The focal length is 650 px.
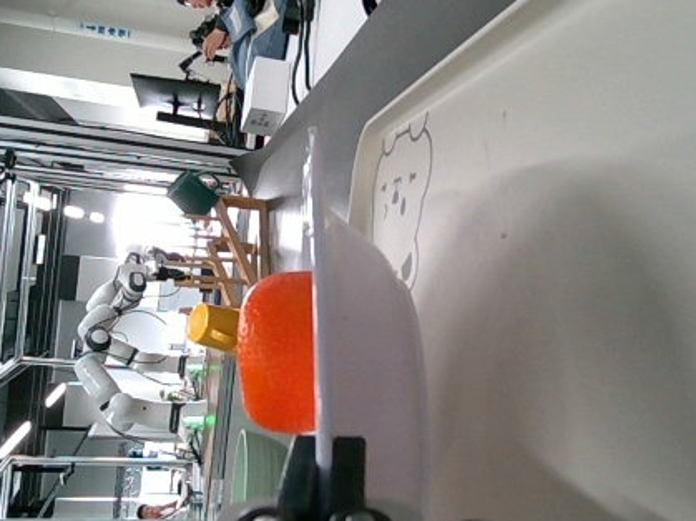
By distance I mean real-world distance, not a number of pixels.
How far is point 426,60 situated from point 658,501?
27.3cm

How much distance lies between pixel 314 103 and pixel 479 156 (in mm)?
520

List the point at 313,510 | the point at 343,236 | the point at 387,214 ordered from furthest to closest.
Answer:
the point at 387,214, the point at 343,236, the point at 313,510

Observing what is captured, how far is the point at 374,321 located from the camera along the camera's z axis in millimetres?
183

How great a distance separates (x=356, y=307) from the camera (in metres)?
0.18

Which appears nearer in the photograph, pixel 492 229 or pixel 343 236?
pixel 343 236

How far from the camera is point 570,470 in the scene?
18.1cm

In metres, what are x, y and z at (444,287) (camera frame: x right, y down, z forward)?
(0.043, 0.012, 0.289)

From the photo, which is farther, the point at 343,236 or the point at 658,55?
the point at 343,236

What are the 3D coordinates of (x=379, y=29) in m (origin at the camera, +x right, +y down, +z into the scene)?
(0.024, -0.173, 0.478)

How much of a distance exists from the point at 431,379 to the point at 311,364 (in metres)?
0.09

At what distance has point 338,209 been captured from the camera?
53.9 cm

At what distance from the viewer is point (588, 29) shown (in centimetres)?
19.6

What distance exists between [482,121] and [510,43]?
0.04 m

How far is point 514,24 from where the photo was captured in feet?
0.76

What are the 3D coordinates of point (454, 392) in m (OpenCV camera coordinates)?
(0.044, 0.054, 0.263)

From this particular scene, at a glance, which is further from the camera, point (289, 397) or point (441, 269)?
point (441, 269)

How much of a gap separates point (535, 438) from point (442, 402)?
0.251 feet

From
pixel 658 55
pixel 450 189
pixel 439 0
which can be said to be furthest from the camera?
pixel 439 0

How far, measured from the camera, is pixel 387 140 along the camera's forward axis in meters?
0.41

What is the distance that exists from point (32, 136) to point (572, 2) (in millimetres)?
1411

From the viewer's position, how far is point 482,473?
0.765ft

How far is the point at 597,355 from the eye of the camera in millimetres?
175
